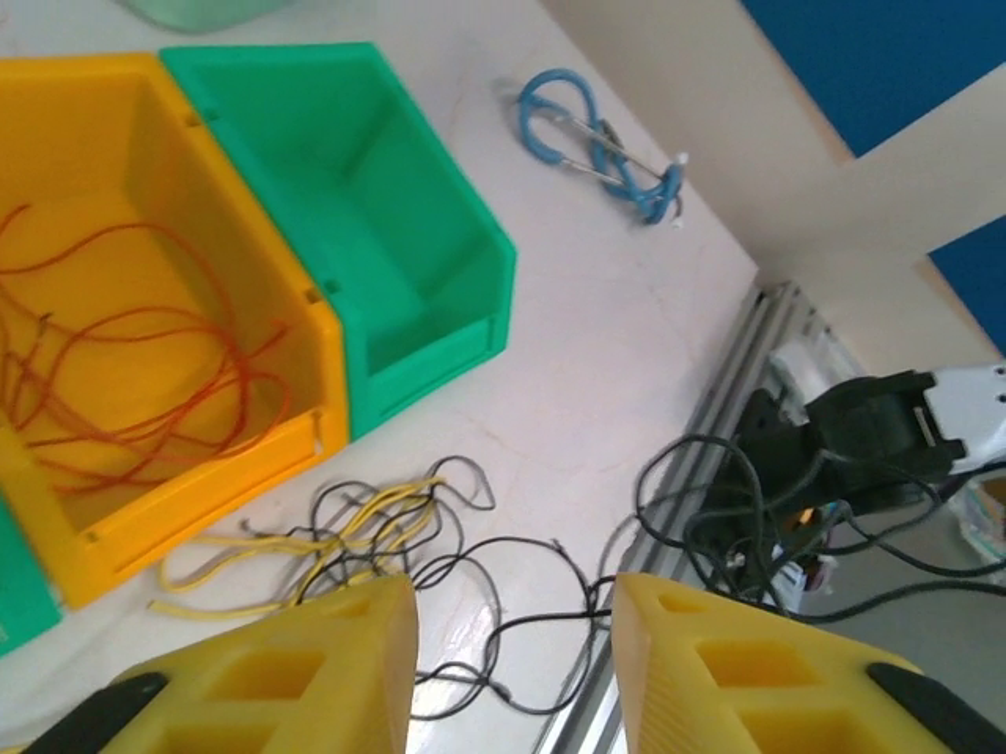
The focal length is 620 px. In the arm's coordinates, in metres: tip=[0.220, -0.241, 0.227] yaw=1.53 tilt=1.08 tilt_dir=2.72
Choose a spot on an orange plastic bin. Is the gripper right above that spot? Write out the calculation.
Orange plastic bin: pixel (205, 495)
Spot straight below the gripper: (220, 676)
Error right in the image: about -0.025 m
Error up in the image: about 0.060 m
Image right, in the arm's axes = (cos(yaw), sin(yaw)) = (cos(1.53), sin(1.53)) = (0.041, 0.999)
Image up, in the arm's axes = (-sin(yaw), cos(yaw)) = (-0.999, 0.041)
Move = error right * image right + error up * image up = -0.025 * (0.041, 0.999) + 0.060 * (-0.999, 0.041) = (-0.061, -0.023) m
Goal = tip + move = (0.220, -0.241) + (-0.061, -0.023) = (0.159, -0.264) m
Length of the move = sqrt((-0.061)^2 + (-0.023)^2) = 0.065 m
Lined up (within 0.02 m)? 0.065 >= 0.02, so no
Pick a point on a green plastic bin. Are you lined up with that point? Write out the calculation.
Green plastic bin: pixel (378, 220)
Spot straight below the gripper: (220, 676)
Error right in the image: about 0.037 m
Error up in the image: about 0.251 m
Image right, in the arm's axes = (cos(yaw), sin(yaw)) = (cos(1.53), sin(1.53)) = (0.041, 0.999)
Image up, in the arm's axes = (-sin(yaw), cos(yaw)) = (-0.999, 0.041)
Move = error right * image right + error up * image up = 0.037 * (0.041, 0.999) + 0.251 * (-0.999, 0.041) = (-0.249, 0.047) m
Goal = tip + move = (0.220, -0.241) + (-0.249, 0.047) = (-0.029, -0.194) m
Length of the move = sqrt((-0.249)^2 + 0.047^2) = 0.253 m
Lined up (within 0.02 m)? 0.253 >= 0.02, so no
